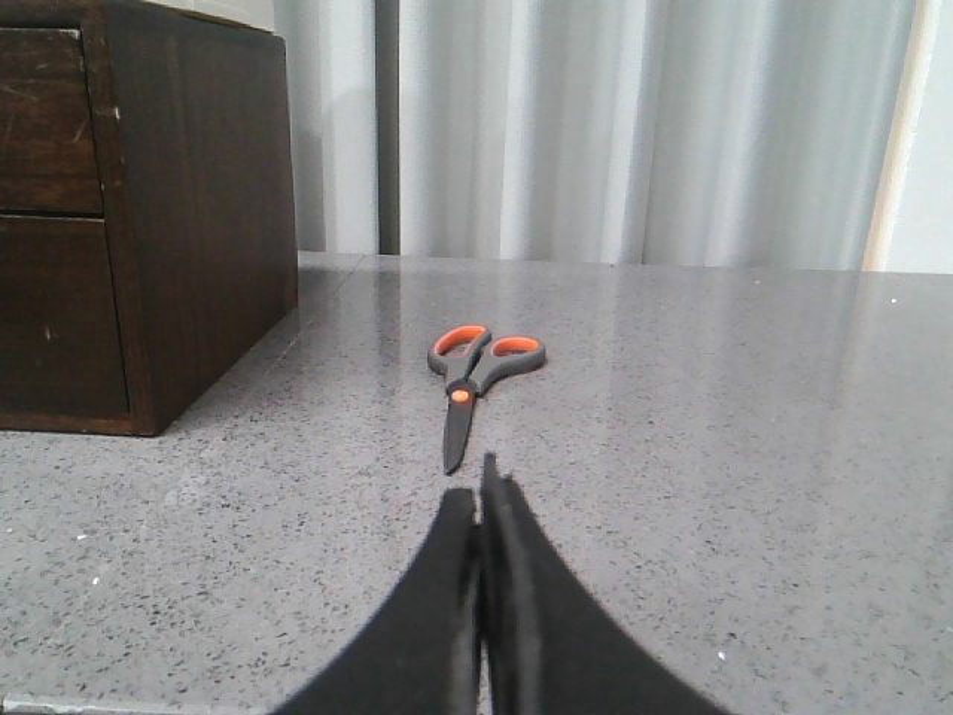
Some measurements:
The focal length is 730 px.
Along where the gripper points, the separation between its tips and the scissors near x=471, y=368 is 33.8 cm.
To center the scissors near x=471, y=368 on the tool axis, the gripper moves 0.6 cm left and 11.2 cm down.
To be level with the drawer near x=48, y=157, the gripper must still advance 24.1 cm.
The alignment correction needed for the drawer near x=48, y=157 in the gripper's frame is 19.5 cm left and 3.1 cm up.
